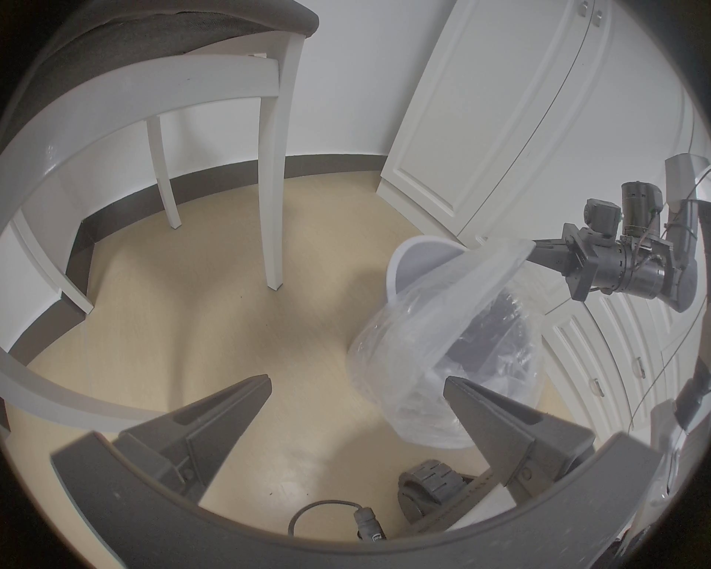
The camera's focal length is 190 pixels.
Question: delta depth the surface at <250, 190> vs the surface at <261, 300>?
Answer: Approx. 207 millimetres.

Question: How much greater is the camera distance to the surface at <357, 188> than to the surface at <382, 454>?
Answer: Approx. 518 millimetres.

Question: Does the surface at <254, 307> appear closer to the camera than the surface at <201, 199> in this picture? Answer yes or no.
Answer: Yes.

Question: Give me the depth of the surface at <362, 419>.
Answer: Approx. 303 millimetres.

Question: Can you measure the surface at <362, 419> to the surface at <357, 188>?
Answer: Approx. 827 millimetres.

